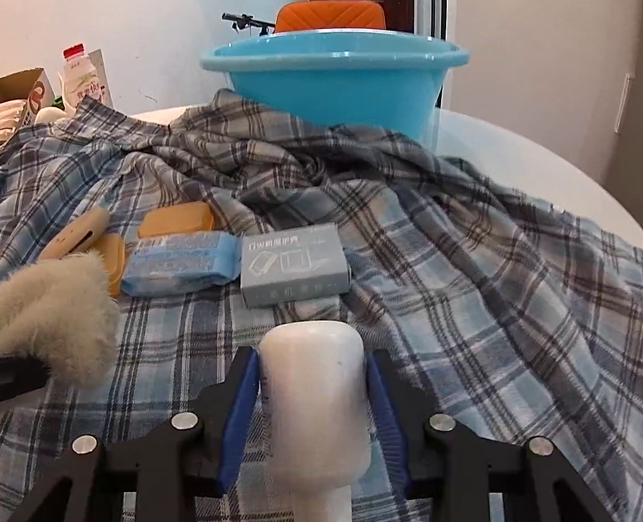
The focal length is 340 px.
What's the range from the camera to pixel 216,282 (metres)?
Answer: Estimated at 0.211 m.
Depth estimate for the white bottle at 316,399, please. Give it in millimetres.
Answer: 98 mm from the camera.
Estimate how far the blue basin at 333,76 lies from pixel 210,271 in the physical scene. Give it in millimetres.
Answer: 179 mm
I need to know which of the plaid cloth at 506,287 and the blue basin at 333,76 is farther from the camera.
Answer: The blue basin, by depth.
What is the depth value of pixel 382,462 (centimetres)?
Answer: I'd say 13.5 cm.
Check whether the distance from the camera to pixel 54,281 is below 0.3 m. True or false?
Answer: True
